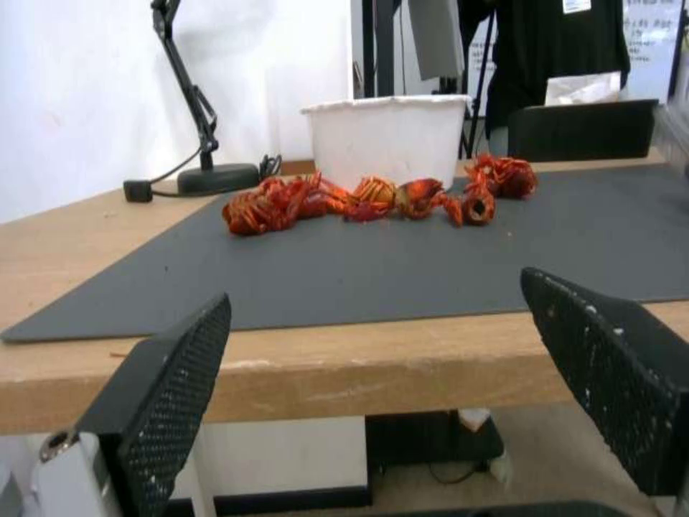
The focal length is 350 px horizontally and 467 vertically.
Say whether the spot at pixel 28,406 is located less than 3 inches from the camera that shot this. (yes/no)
No

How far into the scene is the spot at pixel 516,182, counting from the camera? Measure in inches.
Around 15.7 inches

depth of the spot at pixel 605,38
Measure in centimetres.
Around 101.3 centimetres

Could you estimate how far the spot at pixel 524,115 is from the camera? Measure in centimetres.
Around 66.8 centimetres

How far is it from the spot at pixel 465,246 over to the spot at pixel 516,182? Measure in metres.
Around 0.171 metres

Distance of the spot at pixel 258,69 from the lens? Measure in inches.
Around 29.9 inches

